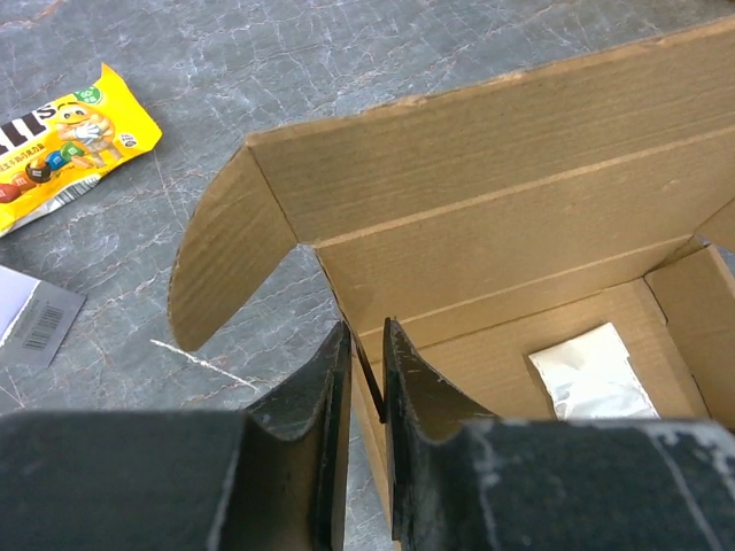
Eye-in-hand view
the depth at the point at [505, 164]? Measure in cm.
11.1 centimeters
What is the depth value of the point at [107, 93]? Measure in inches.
10.9 inches
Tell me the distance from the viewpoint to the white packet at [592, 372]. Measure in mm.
238 millimeters
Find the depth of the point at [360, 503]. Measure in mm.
228 millimeters
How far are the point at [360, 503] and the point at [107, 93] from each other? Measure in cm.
28.3 centimeters
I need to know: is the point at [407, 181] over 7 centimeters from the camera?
yes
